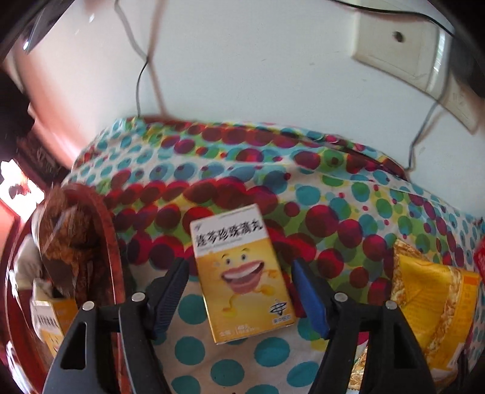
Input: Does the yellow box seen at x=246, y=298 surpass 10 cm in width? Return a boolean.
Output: False
